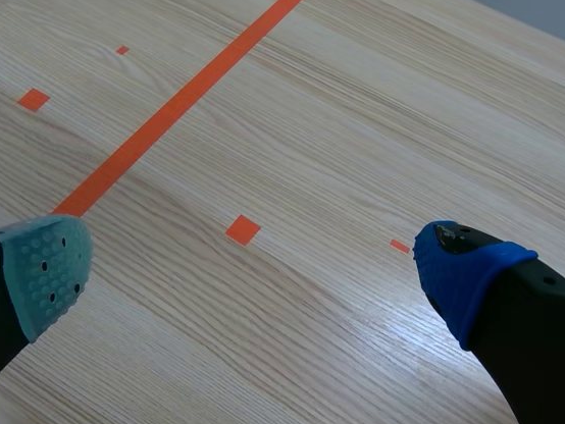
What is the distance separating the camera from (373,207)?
1.039ft

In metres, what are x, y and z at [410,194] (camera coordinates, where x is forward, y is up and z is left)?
(0.325, 0.015, -0.105)

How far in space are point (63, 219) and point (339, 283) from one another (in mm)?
214

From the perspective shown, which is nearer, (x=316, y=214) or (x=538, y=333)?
(x=538, y=333)

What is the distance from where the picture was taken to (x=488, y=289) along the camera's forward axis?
0.268ft

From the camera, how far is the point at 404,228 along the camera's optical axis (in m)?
0.310

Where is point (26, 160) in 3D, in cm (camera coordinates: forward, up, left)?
(31.1, 4.0, 19.9)

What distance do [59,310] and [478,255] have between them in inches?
3.96

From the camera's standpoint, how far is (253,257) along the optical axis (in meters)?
0.289

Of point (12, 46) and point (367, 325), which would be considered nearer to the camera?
point (367, 325)

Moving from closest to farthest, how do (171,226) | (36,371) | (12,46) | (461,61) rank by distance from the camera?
1. (36,371)
2. (171,226)
3. (12,46)
4. (461,61)

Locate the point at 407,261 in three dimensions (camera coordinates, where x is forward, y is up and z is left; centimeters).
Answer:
(29.8, -3.7, -9.4)

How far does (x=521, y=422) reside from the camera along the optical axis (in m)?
0.077

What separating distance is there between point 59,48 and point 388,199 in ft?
1.065

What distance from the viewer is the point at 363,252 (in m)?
0.298

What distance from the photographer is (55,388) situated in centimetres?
24.0

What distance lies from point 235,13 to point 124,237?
0.851ft

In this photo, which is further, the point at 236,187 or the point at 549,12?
the point at 549,12

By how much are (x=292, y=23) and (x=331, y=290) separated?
27.9 cm

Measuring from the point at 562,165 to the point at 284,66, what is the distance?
0.881 feet

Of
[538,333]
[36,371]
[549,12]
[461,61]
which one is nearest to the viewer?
[538,333]

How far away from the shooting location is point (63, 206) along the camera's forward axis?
296 millimetres

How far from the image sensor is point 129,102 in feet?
1.133
